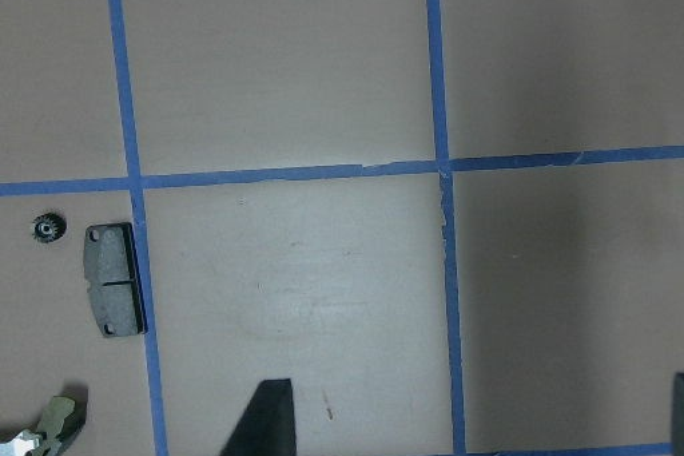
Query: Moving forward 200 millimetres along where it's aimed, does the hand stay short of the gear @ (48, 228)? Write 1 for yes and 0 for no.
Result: 1
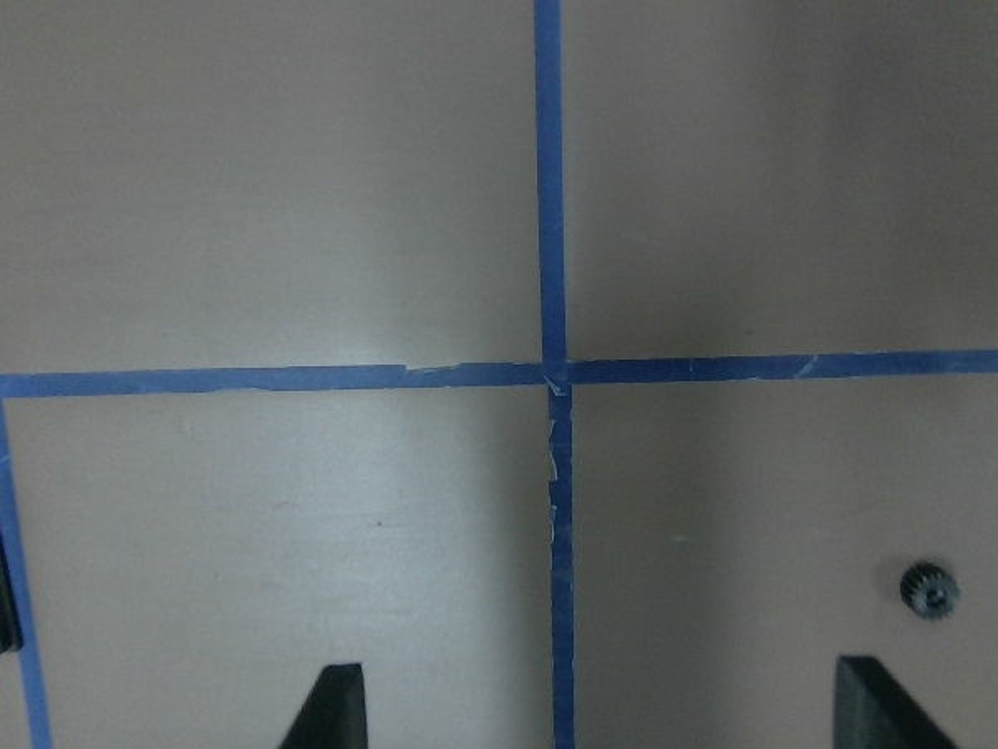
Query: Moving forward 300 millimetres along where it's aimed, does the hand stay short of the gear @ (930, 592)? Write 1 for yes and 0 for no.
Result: 0
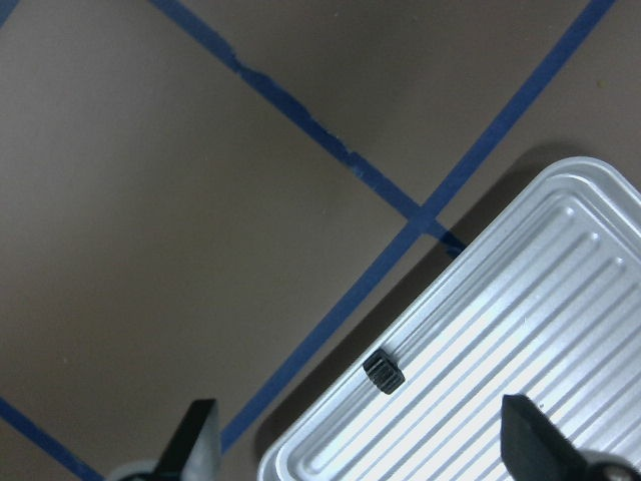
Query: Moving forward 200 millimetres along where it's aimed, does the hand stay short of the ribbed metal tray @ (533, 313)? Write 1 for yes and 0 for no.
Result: 0
